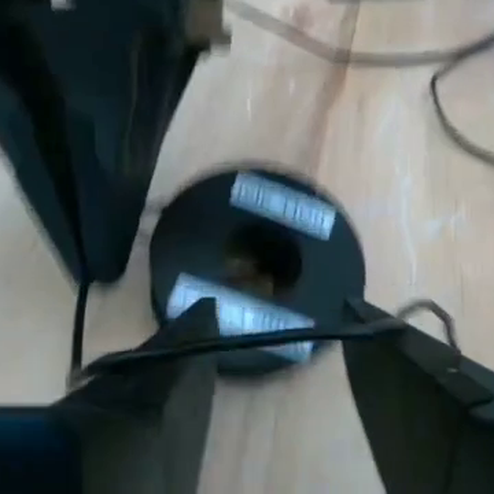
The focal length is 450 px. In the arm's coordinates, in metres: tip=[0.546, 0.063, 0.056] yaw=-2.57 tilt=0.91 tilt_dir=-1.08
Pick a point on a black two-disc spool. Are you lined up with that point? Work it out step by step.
Black two-disc spool: pixel (255, 246)
Going straight down, the gripper lands at: (265, 354)
Gap right in the image: about -0.003 m
Gap up in the image: about 0.034 m
Image right, in the arm's axes = (cos(yaw), sin(yaw)) = (cos(-2.57), sin(-2.57)) = (-0.841, -0.541)
Image up, in the arm's axes = (-sin(yaw), cos(yaw)) = (0.541, -0.841)
Move = gap right * image right + gap up * image up = -0.003 * (-0.841, -0.541) + 0.034 * (0.541, -0.841) = (0.021, -0.027) m
Goal = tip + move = (0.546, 0.063) + (0.021, -0.027) = (0.567, 0.036) m
Distance to move = sqrt(0.021^2 + (-0.027)^2) = 0.034 m
Lined up (within 0.02 m)? 0.034 >= 0.02, so no
